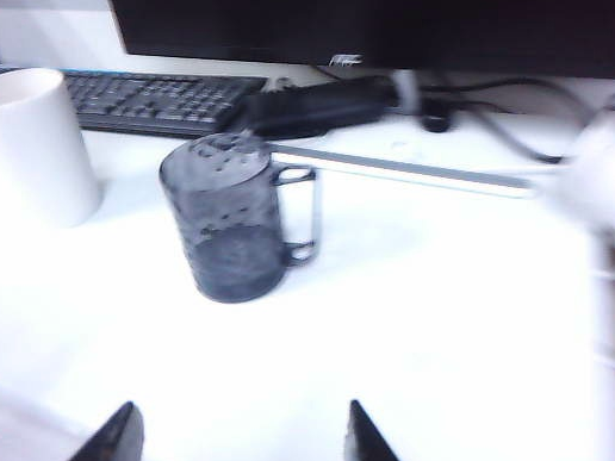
**Is the white cup right of the gripper or left of it? Return JSON.**
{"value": "left"}

**Compute the distance along the gripper's forward axis from the finger tips to the white cup. (in centimetres) Return JSON.**
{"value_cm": 32.4}

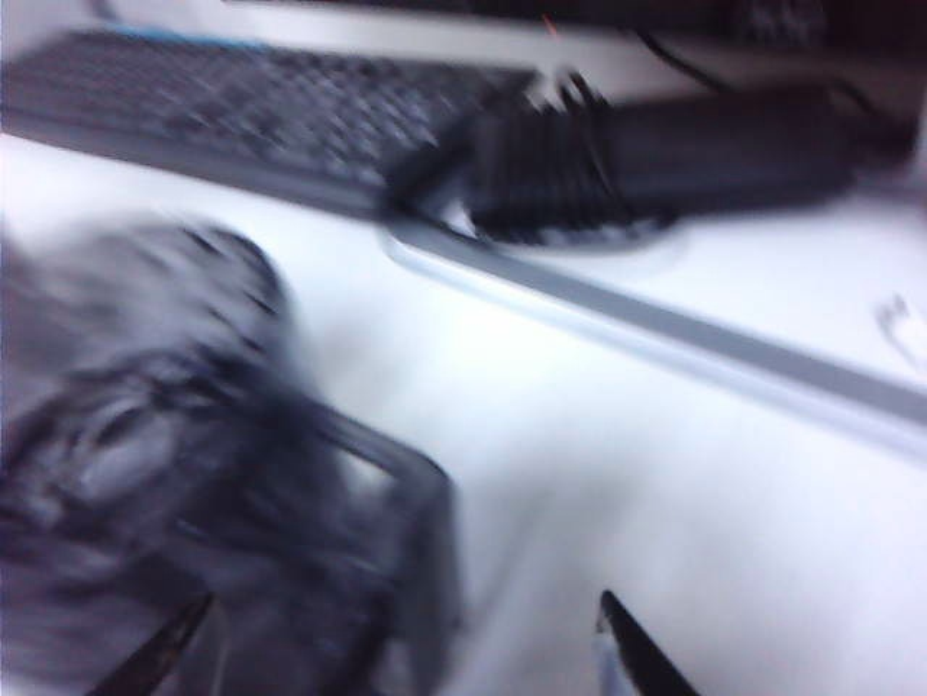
**Is the keyboard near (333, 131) right of the gripper or left of it? Return JSON.**
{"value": "left"}

**Compute the distance along the gripper's forward axis from the finger tips to the keyboard. (in centimetres) Return JSON.**
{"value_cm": 28.5}

